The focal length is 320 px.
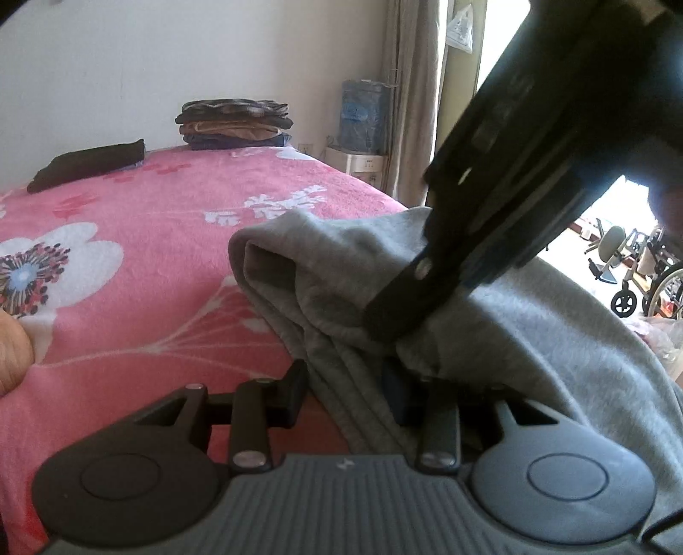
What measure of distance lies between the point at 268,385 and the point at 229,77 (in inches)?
64.68

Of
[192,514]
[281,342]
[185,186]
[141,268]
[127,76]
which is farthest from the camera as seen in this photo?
[127,76]

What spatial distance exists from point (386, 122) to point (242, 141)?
105.4 centimetres

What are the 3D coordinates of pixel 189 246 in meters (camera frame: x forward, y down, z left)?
(0.258, -0.046, 0.138)

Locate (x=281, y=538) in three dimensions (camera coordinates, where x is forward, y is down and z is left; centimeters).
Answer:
(4.2, 4.1, 1.1)

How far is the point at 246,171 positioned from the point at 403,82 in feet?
4.142

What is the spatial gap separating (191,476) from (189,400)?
35 mm

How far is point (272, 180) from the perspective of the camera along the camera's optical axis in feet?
1.432

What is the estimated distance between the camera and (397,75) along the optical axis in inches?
51.57

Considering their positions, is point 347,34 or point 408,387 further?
point 347,34

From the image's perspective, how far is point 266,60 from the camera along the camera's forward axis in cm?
122.2

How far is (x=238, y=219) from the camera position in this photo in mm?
313

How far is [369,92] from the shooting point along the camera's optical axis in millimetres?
1334

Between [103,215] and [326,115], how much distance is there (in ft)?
5.002

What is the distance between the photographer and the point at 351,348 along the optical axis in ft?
0.510

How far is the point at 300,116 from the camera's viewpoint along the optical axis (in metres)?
1.479

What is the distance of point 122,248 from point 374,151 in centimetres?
150.9

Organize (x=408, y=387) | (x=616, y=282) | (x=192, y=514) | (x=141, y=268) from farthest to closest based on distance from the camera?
(x=616, y=282) > (x=141, y=268) > (x=408, y=387) > (x=192, y=514)

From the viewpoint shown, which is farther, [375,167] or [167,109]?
[375,167]

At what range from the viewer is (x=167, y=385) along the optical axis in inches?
5.51

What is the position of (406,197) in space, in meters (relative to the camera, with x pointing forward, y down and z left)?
(1.610, -0.533, -0.328)

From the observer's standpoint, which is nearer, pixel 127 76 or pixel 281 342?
pixel 281 342

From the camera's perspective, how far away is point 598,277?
1302mm
